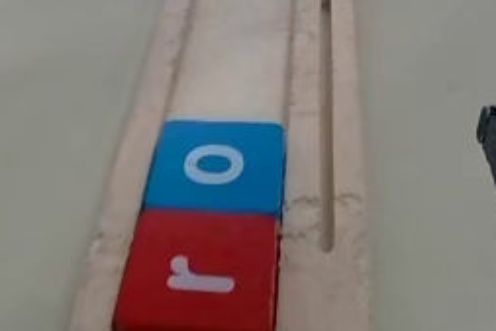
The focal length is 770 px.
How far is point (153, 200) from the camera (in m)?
0.17
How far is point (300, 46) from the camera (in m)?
0.21
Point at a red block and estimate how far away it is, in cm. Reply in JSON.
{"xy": [200, 269], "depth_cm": 15.0}
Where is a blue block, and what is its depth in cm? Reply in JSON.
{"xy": [210, 167], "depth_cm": 17.2}
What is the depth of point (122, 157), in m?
0.18
